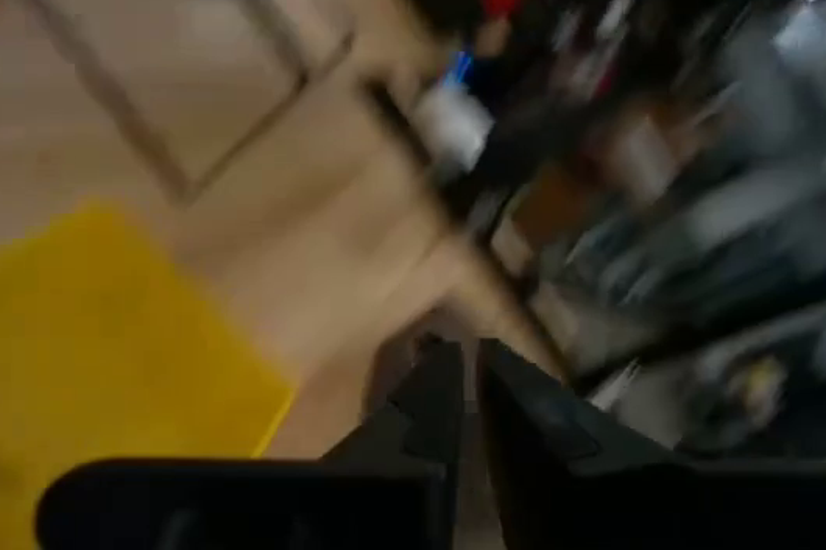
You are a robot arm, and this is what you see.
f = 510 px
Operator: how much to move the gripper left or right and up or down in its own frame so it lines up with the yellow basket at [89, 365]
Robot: left 19.6 cm, down 8.6 cm
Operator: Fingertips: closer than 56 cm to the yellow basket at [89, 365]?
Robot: yes
